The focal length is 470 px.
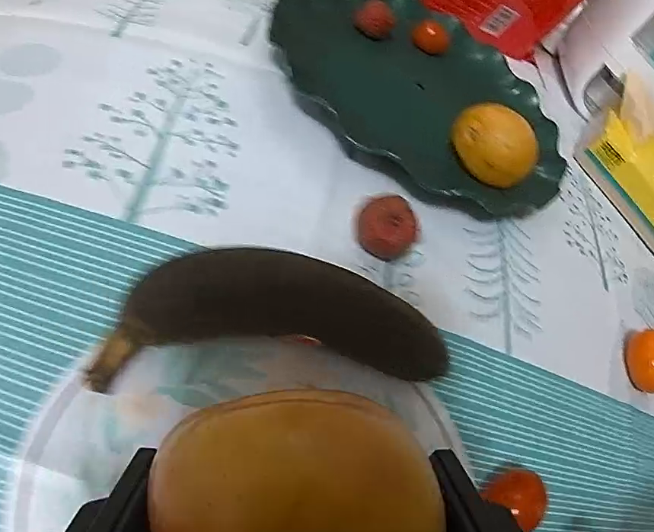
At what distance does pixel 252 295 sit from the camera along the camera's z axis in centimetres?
17.4

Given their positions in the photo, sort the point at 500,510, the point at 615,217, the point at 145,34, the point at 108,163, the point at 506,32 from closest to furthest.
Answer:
the point at 500,510 < the point at 108,163 < the point at 145,34 < the point at 615,217 < the point at 506,32

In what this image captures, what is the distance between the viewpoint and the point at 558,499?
0.21 meters

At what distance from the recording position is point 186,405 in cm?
16.9

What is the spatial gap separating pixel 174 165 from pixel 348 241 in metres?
0.10

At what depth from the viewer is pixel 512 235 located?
0.970 ft

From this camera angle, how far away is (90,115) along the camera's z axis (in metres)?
0.22

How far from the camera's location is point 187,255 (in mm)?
171

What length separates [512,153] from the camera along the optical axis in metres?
0.27

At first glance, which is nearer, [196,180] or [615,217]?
[196,180]

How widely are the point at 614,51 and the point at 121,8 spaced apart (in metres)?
0.45

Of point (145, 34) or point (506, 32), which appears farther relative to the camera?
point (506, 32)

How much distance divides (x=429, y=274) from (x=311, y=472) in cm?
19.0

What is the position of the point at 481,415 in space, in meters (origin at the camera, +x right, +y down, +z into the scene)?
(0.080, 0.073, 0.220)

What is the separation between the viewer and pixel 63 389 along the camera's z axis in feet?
0.50

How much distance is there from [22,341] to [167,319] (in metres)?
0.06

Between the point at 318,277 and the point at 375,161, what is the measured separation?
0.12m

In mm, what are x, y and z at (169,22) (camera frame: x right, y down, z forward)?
(-101, -170, 276)

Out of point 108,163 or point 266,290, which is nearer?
point 266,290

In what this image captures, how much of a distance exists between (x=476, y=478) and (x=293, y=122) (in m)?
0.22

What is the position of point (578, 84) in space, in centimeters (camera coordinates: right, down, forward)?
(27.5, -20.8, 43.6)

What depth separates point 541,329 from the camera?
26.7 centimetres

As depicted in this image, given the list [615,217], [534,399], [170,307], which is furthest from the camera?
[615,217]
